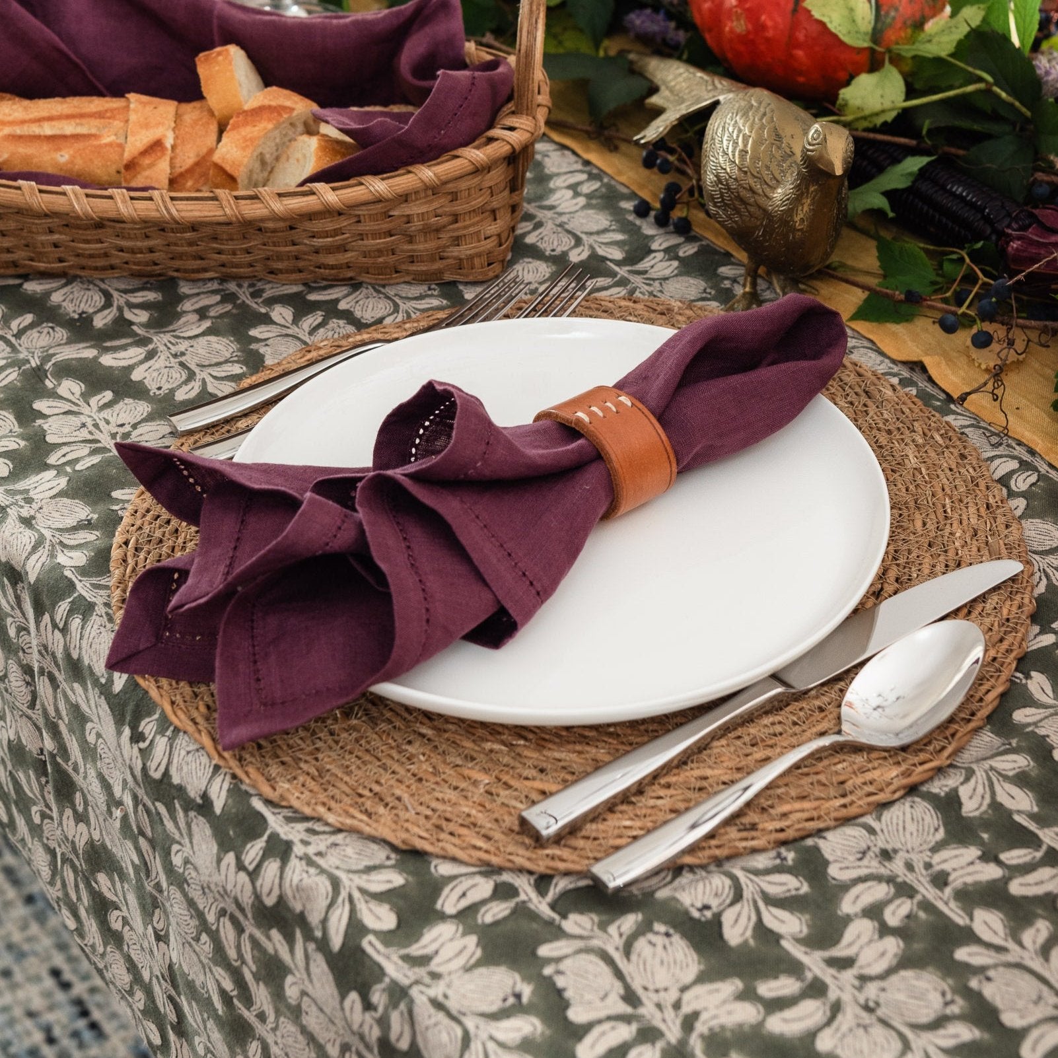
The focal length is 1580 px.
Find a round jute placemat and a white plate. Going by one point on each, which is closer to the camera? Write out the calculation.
Round jute placemat: at (524, 767), depth ≈ 57.5 cm
White plate: at (643, 563), depth ≈ 63.5 cm
Compare the depths: 57.5 < 63.5
Closer: round jute placemat
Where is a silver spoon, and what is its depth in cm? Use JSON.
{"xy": [864, 720], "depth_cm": 58.7}
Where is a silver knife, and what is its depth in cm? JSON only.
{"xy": [763, 690], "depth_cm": 59.4}
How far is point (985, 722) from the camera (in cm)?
61.0
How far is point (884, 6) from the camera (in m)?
0.928
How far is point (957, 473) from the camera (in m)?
0.723
